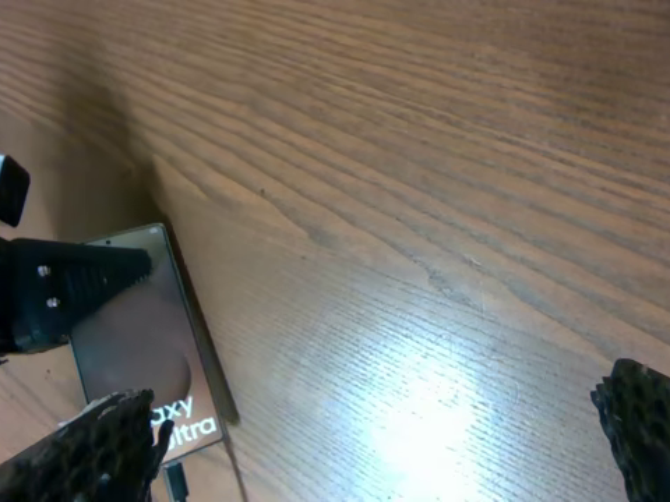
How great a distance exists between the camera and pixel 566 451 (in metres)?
0.227

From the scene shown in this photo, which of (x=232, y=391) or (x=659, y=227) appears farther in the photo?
(x=232, y=391)

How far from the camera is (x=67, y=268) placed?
0.978 feet

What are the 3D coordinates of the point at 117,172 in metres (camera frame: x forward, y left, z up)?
(0.359, 0.168, 0.061)

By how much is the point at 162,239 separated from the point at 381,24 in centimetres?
20.4

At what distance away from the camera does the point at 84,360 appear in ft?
1.021

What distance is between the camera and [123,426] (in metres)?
0.088

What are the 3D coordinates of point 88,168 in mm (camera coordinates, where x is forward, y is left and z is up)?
(374, 198, 67)

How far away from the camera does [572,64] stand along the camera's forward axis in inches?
8.21

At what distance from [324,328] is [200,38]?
0.695ft

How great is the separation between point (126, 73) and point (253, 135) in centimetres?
12.7

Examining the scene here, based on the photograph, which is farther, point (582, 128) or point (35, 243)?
point (35, 243)

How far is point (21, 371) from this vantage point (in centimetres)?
44.8

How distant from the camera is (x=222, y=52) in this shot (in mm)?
302

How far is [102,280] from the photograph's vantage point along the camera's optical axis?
0.310 meters

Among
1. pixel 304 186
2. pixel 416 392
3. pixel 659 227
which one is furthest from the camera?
pixel 304 186

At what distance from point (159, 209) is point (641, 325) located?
12.34 inches

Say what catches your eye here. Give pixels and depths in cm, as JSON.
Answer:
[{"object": "phone", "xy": [138, 347], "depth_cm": 31.5}]
